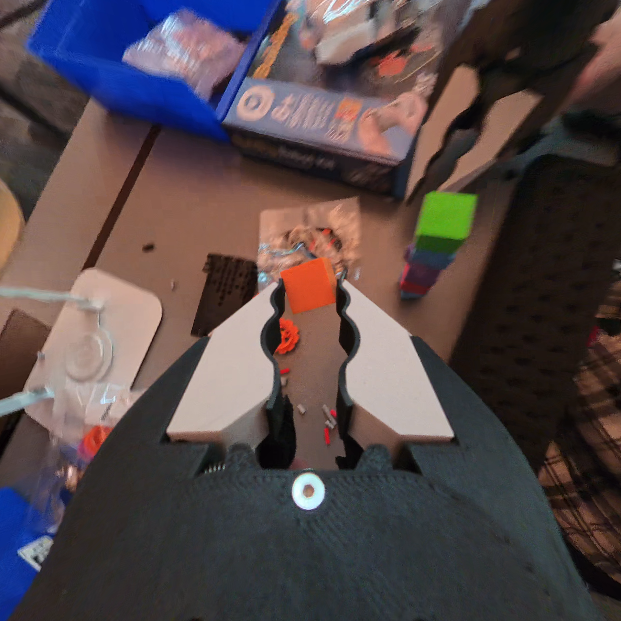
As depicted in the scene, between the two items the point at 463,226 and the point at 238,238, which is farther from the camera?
the point at 238,238

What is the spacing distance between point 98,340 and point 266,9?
48.8 cm

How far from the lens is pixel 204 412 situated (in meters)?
0.07

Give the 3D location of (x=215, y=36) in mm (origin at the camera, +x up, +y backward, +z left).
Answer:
(372, -354, 129)

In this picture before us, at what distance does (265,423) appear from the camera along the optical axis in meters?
0.07

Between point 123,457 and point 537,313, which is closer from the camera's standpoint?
point 123,457

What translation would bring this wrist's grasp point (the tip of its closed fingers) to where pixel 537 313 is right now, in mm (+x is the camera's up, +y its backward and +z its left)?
(-18, -95, -215)

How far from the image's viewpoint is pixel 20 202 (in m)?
1.52

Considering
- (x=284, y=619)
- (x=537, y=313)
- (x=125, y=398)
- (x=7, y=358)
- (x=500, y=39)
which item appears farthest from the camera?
(x=7, y=358)

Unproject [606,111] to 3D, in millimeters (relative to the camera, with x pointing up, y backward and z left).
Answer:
(193, -253, -287)

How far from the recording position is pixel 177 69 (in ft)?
1.13

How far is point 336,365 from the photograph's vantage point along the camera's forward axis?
30.0 cm

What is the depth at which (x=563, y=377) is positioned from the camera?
0.23 meters

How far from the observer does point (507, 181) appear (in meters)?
0.29

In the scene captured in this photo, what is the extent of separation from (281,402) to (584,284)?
313 millimetres

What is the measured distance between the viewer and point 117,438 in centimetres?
6.2

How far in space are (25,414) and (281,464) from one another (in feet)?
1.30

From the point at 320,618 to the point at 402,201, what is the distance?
0.35m

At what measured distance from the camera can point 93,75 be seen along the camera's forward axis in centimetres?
34.3

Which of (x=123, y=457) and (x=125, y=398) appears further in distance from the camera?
(x=125, y=398)

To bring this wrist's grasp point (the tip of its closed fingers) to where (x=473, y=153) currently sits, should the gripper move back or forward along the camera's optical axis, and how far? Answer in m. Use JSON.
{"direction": "forward", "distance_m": 0.060}

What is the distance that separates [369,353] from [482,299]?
0.24 meters

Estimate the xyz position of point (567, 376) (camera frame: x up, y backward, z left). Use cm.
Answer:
(-5.9, -23.5, -23.2)

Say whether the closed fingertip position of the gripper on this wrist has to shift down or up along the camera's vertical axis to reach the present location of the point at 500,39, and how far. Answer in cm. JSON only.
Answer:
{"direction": "up", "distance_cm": 17.6}

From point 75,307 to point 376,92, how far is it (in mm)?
486

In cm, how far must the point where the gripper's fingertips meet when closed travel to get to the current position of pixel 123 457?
11.3

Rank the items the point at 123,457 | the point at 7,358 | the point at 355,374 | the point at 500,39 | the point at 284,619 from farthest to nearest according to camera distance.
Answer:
the point at 7,358
the point at 500,39
the point at 355,374
the point at 123,457
the point at 284,619
